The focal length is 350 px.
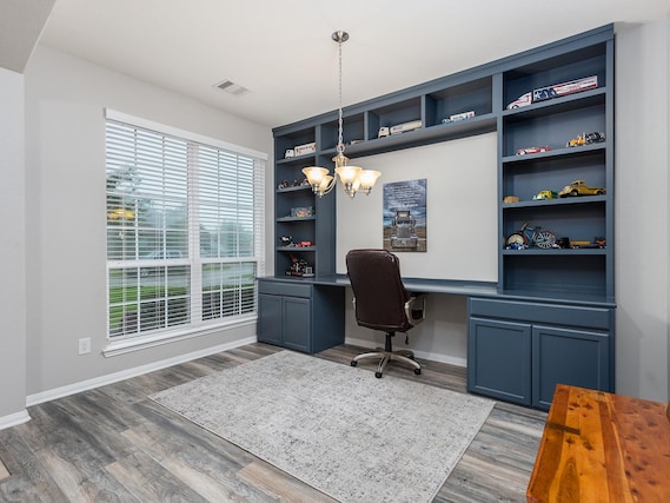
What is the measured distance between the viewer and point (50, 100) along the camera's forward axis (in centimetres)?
276

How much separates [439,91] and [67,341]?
12.6ft

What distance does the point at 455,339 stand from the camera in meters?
3.49

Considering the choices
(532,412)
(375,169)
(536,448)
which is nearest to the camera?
(536,448)

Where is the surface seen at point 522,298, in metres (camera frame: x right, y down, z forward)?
(1.37, 0.34, 2.55)

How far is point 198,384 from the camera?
118 inches

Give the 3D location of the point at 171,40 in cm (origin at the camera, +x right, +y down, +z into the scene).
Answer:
(-121, -156, 264)

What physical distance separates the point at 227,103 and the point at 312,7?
1.83m

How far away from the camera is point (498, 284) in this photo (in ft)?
9.62

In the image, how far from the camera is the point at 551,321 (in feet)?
7.99

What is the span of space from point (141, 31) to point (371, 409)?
3.15 m

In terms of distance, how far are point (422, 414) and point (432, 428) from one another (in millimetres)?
193

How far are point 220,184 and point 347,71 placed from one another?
187 centimetres

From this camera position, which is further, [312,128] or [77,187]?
[312,128]

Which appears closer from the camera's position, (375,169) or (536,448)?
(536,448)

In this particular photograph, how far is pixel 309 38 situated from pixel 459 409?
115 inches

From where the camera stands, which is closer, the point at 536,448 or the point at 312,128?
the point at 536,448

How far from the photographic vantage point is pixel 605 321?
88.7 inches

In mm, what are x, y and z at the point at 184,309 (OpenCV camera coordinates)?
(-1560, 599, 3682)

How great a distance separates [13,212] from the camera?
240 centimetres

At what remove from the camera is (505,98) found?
3.04m

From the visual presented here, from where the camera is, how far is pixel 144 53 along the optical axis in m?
2.82

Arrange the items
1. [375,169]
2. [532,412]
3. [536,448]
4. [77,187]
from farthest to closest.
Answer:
1. [375,169]
2. [77,187]
3. [532,412]
4. [536,448]
